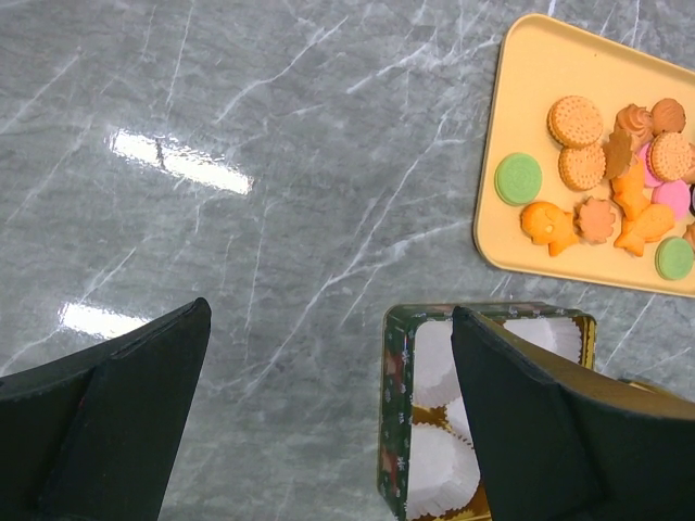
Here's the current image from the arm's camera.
Cropping away the half of the image without the orange cookie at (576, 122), which half would be kept, left or right?
Options: left | right
right
Someone facing the camera is told to glance toward the orange cookie. With 12 o'clock straight ahead, should they glance nearer 9 o'clock or 3 o'clock?
Options: 3 o'clock | 9 o'clock
9 o'clock
Suppose I mirror this picture across its horizontal axis. Would the yellow tray at (551, 60) then appear on the right or left?
Options: left | right
right
